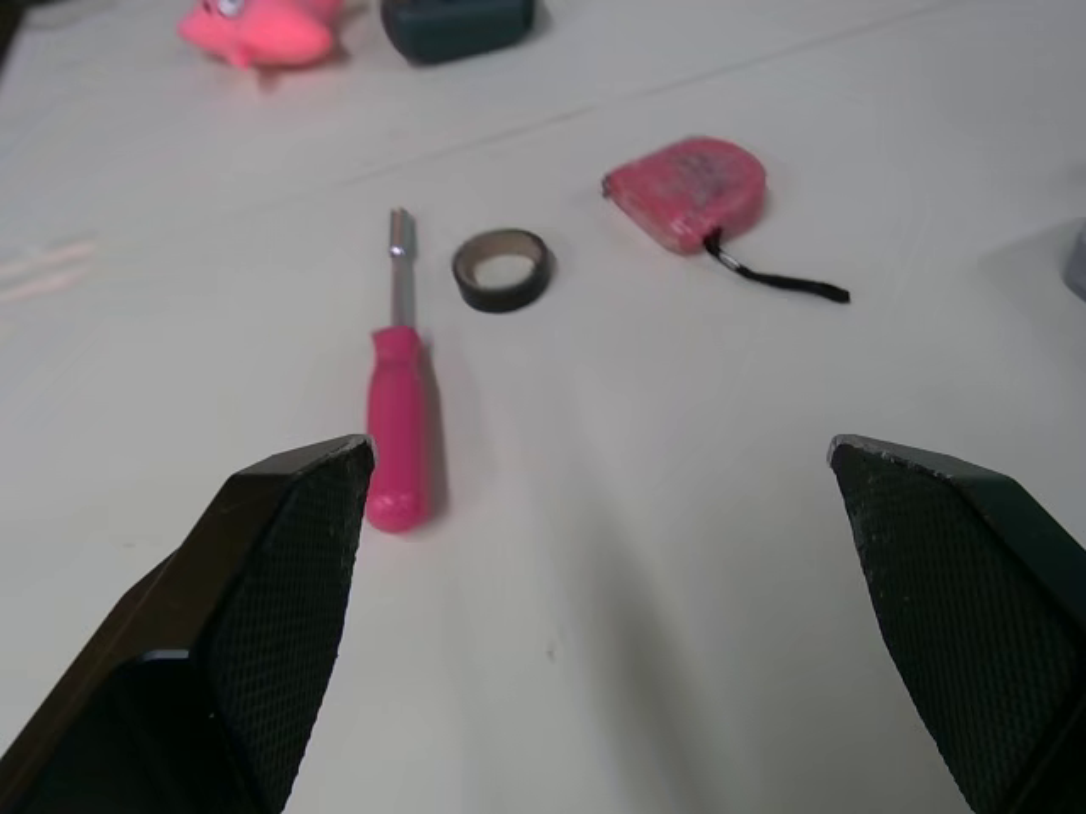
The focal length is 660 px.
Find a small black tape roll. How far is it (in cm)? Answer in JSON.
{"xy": [506, 241], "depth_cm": 30.3}
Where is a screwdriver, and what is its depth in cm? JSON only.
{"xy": [397, 507], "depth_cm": 21.3}
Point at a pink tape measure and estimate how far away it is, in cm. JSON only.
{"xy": [696, 194], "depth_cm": 28.6}
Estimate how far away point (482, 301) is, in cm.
28.2
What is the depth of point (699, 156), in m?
0.300
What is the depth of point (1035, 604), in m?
0.061
